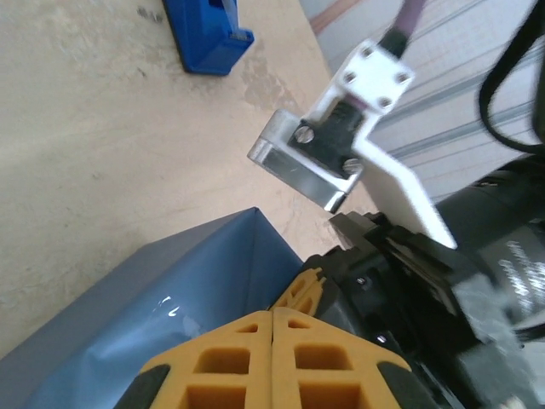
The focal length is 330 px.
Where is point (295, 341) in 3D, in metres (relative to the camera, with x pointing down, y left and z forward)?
(0.030, -0.006, 0.072)

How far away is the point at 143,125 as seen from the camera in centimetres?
31.4

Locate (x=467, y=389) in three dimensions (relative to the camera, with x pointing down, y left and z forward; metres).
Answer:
(0.058, -0.061, 0.101)

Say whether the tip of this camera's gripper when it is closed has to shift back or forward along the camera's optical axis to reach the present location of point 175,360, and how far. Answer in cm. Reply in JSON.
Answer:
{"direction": "back", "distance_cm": 2.8}

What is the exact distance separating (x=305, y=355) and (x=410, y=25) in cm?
10.3

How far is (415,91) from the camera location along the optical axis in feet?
1.950

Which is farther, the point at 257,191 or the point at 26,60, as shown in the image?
the point at 257,191

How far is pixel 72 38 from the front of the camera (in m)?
0.286

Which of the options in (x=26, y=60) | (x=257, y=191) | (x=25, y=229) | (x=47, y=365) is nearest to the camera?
(x=47, y=365)

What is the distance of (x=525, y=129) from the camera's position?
52.4cm

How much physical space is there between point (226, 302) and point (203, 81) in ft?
0.967

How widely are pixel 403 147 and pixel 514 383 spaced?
1.980ft

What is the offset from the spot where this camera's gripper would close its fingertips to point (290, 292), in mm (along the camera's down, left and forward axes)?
(9, -10, 65)

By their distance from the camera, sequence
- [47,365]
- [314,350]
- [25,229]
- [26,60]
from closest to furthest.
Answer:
[314,350] → [47,365] → [25,229] → [26,60]

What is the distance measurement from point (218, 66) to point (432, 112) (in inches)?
16.34

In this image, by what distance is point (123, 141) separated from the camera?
0.973ft

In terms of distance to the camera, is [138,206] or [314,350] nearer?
[314,350]

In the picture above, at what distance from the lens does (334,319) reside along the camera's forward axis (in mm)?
117

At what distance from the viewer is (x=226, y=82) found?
1.319 ft

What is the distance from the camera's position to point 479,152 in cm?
57.5

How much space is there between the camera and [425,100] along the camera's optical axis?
590mm

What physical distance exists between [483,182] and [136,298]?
0.153 m

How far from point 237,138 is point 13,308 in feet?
0.865

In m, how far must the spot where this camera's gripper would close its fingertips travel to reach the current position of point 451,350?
0.056

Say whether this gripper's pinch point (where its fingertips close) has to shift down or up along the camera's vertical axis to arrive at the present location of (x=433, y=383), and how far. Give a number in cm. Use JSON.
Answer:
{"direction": "down", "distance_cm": 3.4}

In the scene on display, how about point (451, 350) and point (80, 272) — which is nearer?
point (451, 350)

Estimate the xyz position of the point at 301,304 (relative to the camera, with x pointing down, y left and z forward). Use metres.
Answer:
(0.043, -0.014, 0.140)
